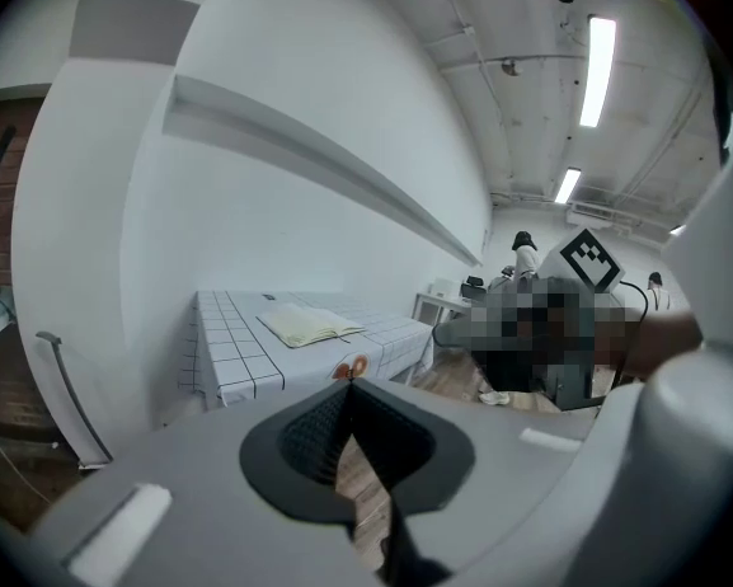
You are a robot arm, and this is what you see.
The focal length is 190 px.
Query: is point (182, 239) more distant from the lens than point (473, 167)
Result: No.
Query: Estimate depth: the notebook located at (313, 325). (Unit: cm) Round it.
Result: 50 centimeters from the camera.
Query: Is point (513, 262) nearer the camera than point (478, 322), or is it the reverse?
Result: Point (478, 322) is in front.
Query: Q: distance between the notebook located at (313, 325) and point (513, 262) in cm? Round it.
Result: roughly 499 centimeters
